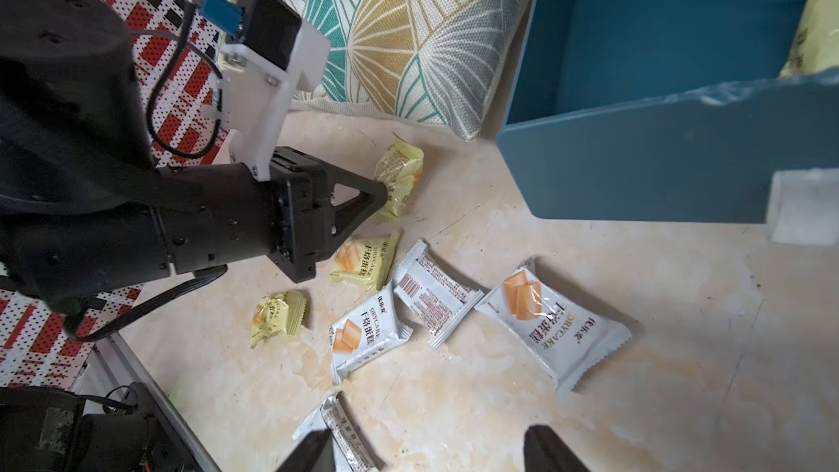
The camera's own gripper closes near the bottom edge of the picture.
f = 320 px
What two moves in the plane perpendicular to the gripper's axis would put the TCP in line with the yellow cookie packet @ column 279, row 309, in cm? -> 15.0 cm to the left and 9.2 cm down
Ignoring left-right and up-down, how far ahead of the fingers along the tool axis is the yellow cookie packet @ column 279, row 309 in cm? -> 21.3 cm
